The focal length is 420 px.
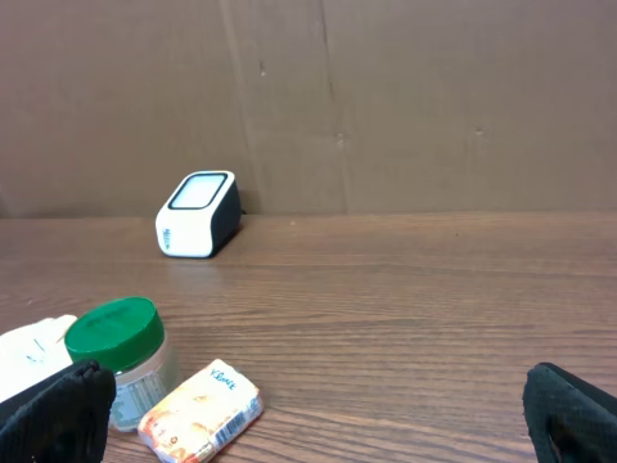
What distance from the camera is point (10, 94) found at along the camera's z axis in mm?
784

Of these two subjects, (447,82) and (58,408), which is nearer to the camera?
(58,408)

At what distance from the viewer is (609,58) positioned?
468 millimetres

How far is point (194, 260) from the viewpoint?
23.16 inches

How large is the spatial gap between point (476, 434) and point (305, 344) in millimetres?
166

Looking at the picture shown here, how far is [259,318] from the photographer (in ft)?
1.445

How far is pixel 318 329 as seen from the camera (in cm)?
40.7

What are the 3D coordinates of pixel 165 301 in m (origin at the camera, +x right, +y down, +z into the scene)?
(-0.168, 0.083, 0.499)

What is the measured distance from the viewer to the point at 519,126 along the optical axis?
0.530 meters

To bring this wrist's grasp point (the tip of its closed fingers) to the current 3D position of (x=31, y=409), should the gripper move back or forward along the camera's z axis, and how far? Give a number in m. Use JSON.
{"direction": "back", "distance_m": 0.022}

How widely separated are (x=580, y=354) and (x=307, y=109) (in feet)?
1.489

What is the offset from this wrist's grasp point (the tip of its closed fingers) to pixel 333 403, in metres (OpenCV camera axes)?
(0.016, 0.099, 0.229)

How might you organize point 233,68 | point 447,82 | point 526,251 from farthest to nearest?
point 233,68, point 447,82, point 526,251

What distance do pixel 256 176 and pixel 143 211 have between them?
0.261 m

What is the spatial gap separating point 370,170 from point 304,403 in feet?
1.255

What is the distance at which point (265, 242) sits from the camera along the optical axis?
1.991ft

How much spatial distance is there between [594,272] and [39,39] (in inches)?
34.65

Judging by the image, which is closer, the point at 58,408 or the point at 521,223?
the point at 58,408

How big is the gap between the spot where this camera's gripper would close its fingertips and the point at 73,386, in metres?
0.052

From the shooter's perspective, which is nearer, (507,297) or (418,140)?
(507,297)

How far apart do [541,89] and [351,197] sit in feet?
0.967

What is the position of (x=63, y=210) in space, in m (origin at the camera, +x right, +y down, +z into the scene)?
(-0.504, -0.044, 0.876)

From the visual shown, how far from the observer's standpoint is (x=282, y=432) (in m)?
0.307

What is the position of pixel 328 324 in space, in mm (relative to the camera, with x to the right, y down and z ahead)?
(20, 92, 413)

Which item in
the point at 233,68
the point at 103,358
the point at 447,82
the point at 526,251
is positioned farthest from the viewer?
the point at 233,68

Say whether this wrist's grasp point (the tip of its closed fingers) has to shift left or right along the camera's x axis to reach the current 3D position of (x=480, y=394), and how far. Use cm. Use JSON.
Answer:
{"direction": "right", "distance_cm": 12.6}

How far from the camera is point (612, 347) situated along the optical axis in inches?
12.91
